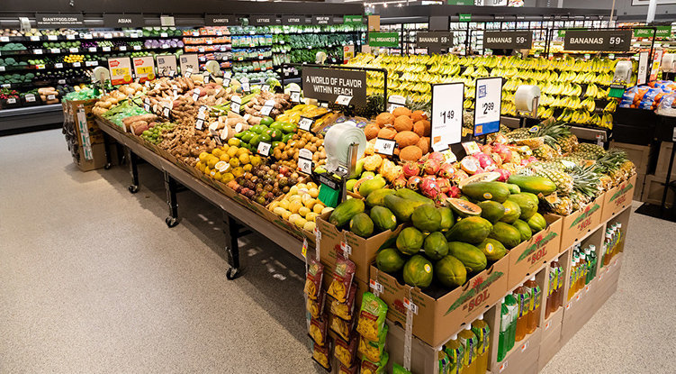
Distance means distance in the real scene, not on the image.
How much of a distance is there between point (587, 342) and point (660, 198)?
3.14m

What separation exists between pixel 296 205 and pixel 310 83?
4.89ft

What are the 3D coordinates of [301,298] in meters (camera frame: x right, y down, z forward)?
(-0.27, 0.84, 3.35)

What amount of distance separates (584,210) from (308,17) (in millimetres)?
11624

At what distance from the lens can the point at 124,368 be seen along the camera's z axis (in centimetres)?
272

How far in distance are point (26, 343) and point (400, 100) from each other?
10.4ft

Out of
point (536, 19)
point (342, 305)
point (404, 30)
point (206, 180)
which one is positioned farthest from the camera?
point (536, 19)

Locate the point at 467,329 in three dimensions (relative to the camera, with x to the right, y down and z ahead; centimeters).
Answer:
(60, 66, 208)

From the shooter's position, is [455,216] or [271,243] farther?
[271,243]

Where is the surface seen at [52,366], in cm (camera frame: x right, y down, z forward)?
(-176, 111, 277)

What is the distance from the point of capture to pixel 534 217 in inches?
89.1

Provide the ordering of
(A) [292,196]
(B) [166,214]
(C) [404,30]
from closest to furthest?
(A) [292,196], (B) [166,214], (C) [404,30]

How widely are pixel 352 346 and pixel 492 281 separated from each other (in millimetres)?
743

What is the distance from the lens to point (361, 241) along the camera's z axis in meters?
2.00

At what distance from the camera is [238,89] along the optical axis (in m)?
6.17

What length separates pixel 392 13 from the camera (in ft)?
45.1

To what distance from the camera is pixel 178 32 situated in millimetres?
10992

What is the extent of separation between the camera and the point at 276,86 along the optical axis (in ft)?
18.8

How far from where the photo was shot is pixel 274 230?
3014 millimetres

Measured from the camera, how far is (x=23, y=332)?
10.1 feet

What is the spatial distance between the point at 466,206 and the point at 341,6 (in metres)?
12.5

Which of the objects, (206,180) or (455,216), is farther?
(206,180)
